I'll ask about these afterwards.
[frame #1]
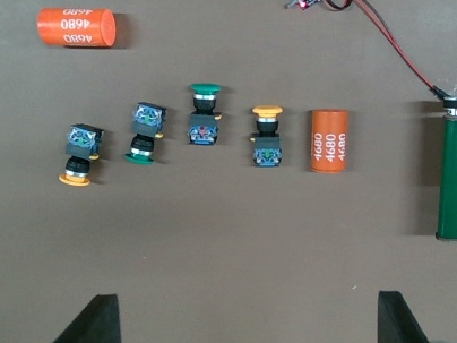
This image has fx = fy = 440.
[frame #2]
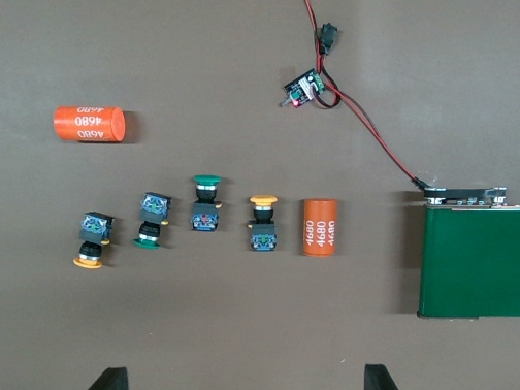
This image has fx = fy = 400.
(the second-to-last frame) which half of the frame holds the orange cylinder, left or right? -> Left.
